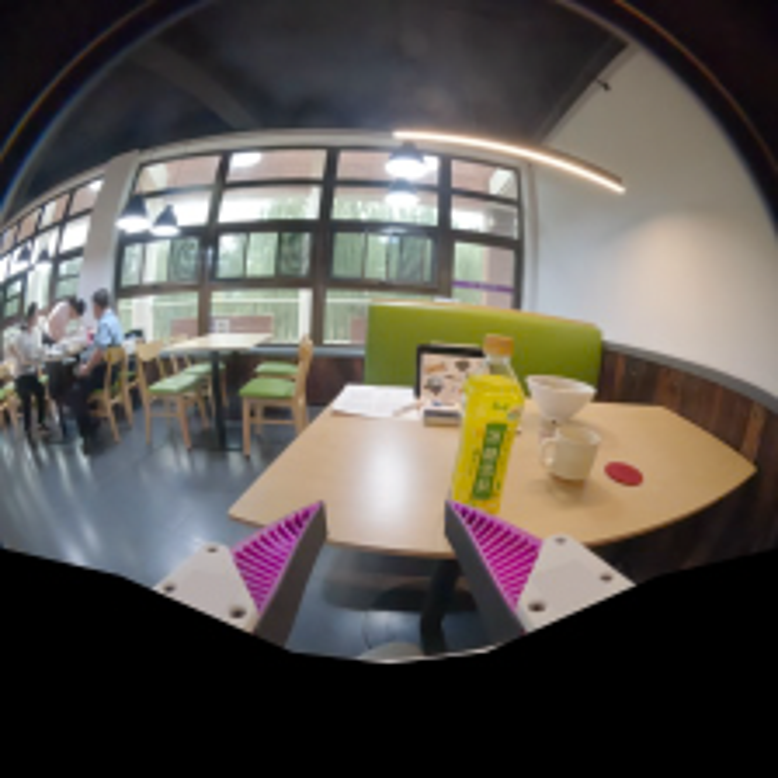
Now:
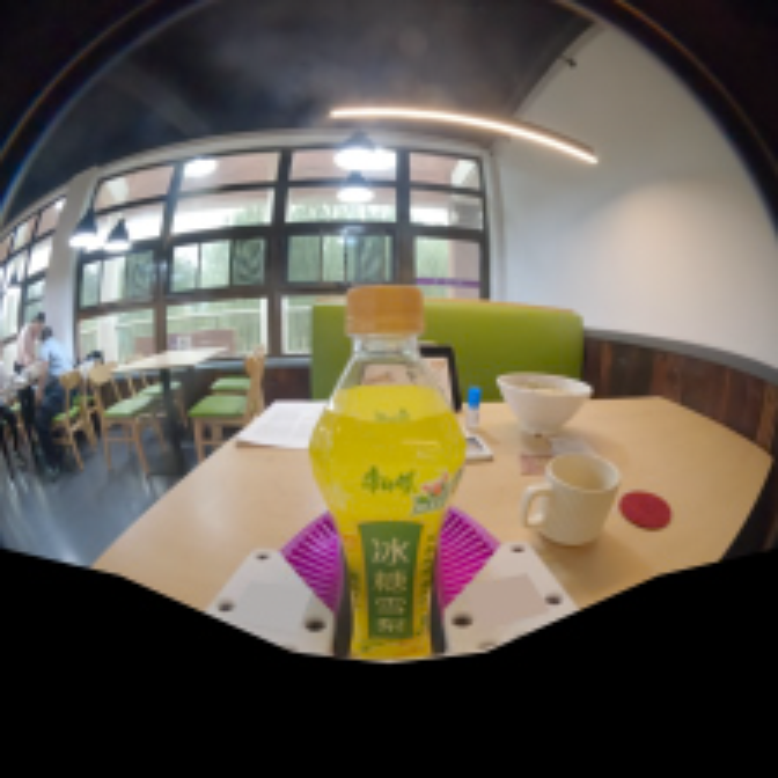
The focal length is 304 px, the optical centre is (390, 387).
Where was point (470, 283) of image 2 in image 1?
[504, 288]
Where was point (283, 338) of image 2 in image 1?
[324, 329]
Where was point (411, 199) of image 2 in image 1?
[452, 205]
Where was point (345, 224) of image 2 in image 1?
[389, 224]
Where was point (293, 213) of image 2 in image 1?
[338, 210]
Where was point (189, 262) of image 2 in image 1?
[235, 250]
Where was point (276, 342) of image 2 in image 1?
[318, 332]
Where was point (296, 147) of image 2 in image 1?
[343, 147]
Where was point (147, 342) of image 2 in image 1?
[190, 324]
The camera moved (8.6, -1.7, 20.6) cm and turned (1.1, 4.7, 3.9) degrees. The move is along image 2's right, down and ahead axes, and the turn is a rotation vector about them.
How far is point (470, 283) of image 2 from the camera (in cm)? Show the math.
In image 1: (504, 288)
Lens distortion: too large to triangulate
Estimated depth ~ 318.6 cm
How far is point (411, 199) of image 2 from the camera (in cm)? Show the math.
In image 1: (452, 205)
Lens distortion: too large to triangulate
Estimated depth ~ 290.2 cm
